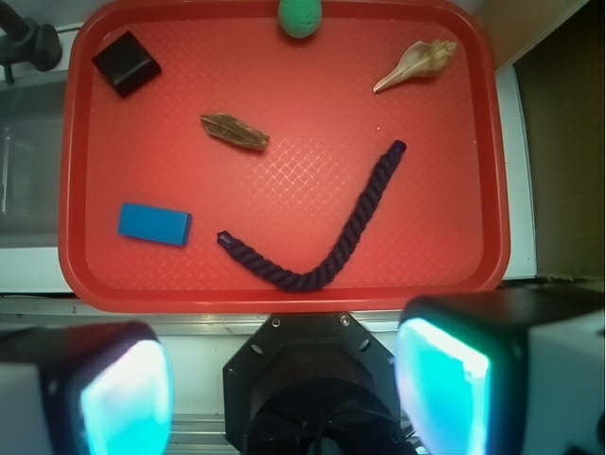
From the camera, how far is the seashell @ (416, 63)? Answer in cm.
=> Around 30.3 cm.
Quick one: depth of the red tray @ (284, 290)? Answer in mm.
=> Depth: 295 mm.
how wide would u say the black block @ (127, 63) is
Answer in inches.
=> Around 1.9 in, I'd say.
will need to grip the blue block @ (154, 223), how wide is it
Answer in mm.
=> I'd put it at 32 mm.
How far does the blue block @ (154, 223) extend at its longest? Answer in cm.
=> 6.5 cm end to end.
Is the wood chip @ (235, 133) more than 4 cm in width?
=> No.
